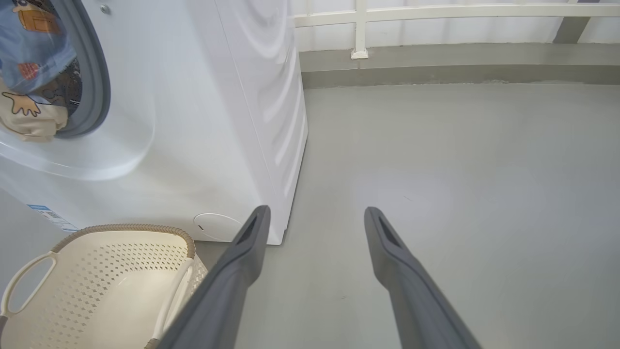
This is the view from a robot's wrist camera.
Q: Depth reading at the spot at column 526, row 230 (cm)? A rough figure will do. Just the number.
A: 45
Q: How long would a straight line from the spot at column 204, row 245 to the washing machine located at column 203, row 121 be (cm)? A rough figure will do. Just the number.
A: 34
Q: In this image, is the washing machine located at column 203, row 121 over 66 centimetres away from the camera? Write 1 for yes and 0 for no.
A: 0
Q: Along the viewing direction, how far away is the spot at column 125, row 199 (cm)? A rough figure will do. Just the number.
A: 41
